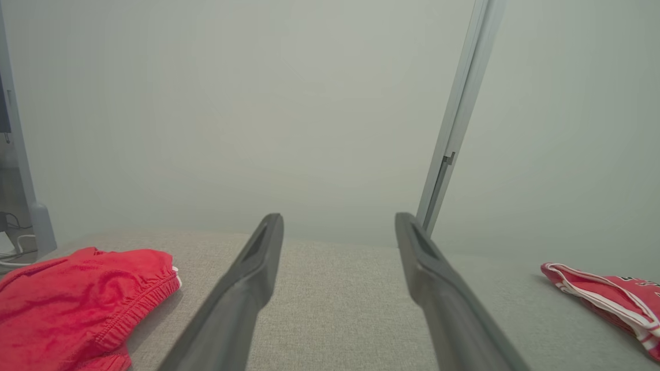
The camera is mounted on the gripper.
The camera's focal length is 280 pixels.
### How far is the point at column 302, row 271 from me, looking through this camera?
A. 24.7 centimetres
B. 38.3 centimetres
B

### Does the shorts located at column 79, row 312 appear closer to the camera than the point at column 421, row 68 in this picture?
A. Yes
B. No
A

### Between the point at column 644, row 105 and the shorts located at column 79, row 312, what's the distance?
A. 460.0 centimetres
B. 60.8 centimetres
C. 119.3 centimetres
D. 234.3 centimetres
C

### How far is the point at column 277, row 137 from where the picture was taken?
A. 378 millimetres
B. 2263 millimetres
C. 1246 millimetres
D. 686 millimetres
D

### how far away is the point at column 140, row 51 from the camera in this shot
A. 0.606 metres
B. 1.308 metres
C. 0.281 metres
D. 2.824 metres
A

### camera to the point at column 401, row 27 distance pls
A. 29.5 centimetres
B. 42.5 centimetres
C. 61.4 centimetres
C

